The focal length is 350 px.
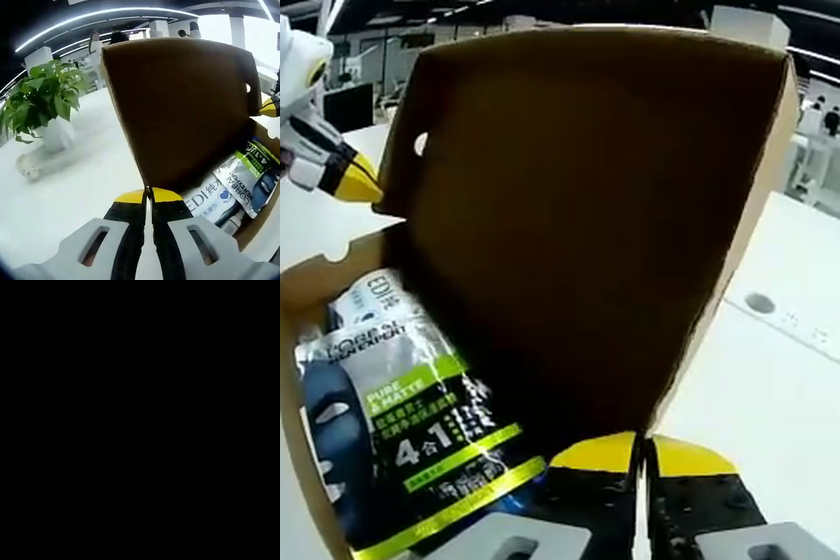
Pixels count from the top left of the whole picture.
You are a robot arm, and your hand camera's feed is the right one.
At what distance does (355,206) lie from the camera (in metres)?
0.571

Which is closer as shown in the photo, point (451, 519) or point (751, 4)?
point (451, 519)

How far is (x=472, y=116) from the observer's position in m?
0.222

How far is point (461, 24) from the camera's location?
17.548ft

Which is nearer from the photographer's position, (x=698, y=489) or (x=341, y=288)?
(x=698, y=489)

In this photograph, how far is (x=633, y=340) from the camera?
149 millimetres

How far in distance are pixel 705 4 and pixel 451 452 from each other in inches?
248.60

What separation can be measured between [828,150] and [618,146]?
2.024m

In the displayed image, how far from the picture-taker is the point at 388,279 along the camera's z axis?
286 millimetres

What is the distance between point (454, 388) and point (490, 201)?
0.372ft

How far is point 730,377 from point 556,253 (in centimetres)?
21.6

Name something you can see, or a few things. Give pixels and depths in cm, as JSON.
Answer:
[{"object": "soft packets", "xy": [419, 427], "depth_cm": 16.7}]

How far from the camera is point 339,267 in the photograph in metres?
0.283

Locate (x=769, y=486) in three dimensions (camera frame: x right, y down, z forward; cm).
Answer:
(14.3, 15.6, 19.0)

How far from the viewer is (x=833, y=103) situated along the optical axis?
4281 millimetres

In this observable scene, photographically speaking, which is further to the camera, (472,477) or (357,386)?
(357,386)

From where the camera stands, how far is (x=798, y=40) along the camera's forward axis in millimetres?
3921

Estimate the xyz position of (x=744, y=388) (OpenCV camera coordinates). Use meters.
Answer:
(0.162, 0.101, 0.272)
